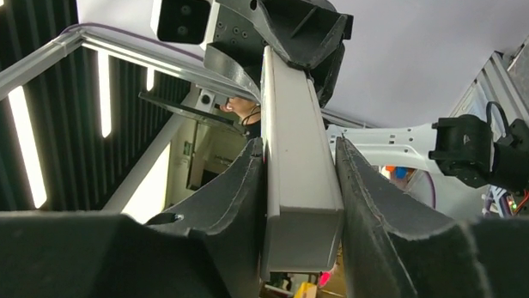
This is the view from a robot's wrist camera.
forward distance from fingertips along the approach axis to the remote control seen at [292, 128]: 6mm.
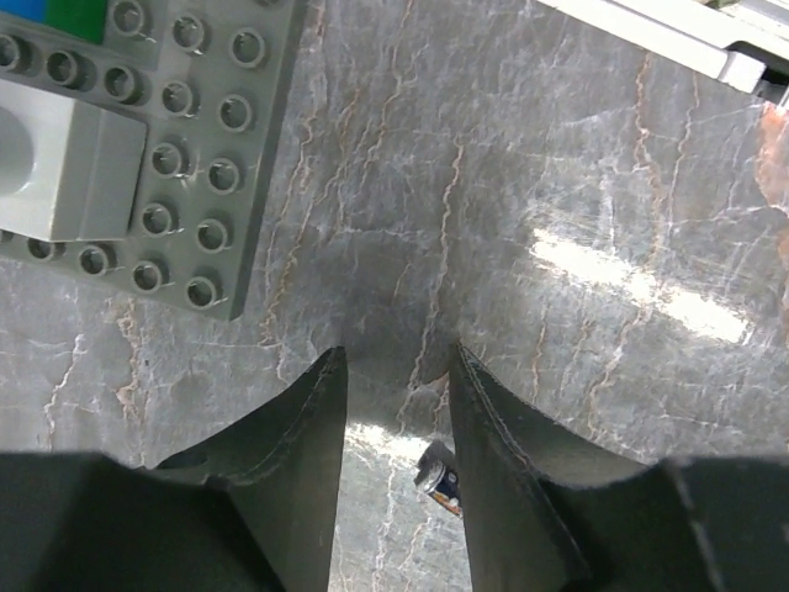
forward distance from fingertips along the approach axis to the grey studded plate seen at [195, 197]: 30mm.
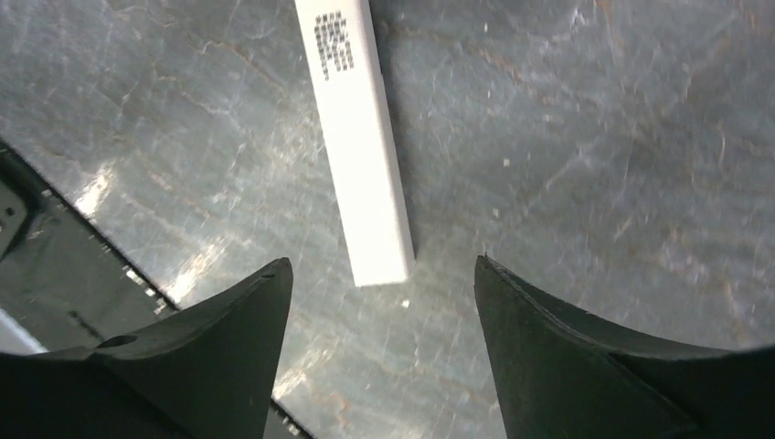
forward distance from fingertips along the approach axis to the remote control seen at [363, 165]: 57mm.
